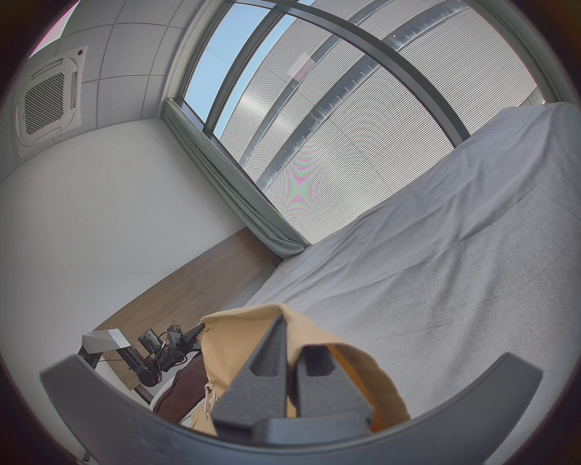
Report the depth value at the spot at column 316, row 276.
The camera is separated from the spot at column 316, row 276 by 603 mm.
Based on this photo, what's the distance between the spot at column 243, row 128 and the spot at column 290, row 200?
Going straight from the spot at column 243, row 128 to the spot at column 290, row 200 covers 800 mm.
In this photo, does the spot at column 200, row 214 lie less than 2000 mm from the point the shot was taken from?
Yes.
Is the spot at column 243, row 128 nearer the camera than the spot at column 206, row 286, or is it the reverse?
Of the spot at column 206, row 286 and the spot at column 243, row 128, the one nearer the lens is the spot at column 206, row 286.
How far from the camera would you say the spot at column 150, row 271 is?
The spot at column 150, row 271 lies at roughly 799 mm from the camera.
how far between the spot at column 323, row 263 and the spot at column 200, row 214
The real-world distance between the spot at column 323, row 263 and the spot at column 200, row 214 is approximately 1092 mm.
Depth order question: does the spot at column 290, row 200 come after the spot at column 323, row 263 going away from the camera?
Yes.
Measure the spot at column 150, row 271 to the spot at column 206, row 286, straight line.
The Euclidean distance from the spot at column 150, row 271 to the spot at column 206, row 286 measures 396 mm.
